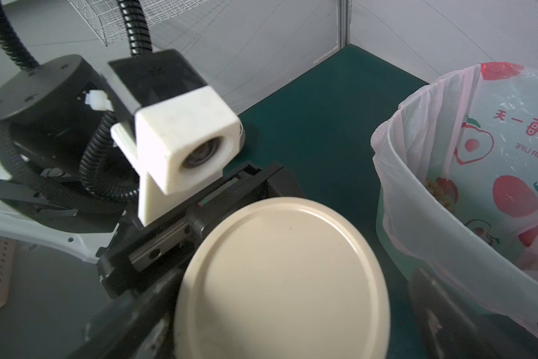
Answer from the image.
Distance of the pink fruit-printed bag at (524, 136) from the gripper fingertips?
34.9 cm
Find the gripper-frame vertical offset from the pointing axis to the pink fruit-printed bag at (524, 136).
2.3 cm down
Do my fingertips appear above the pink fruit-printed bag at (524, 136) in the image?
no
